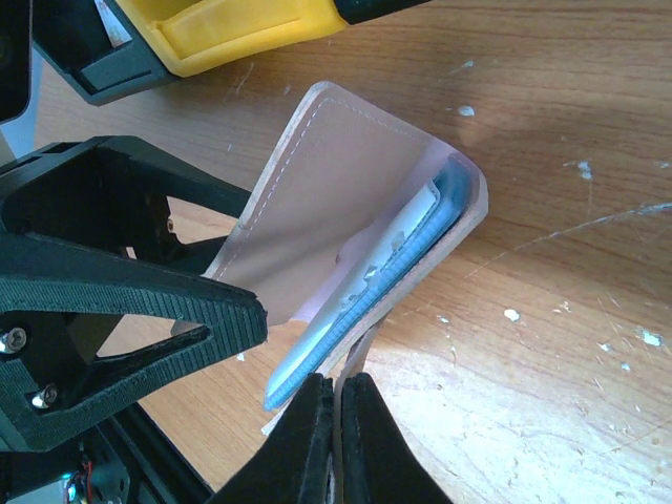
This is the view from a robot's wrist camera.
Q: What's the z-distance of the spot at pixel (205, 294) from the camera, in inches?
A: 4.2in or so.
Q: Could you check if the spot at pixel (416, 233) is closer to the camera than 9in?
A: Yes.
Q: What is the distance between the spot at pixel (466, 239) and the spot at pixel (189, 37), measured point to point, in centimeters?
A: It's about 16.9cm.
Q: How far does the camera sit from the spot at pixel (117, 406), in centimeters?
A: Around 11.7cm.
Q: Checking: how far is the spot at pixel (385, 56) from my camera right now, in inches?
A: Its depth is about 7.2in.
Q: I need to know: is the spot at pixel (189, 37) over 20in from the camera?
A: No.
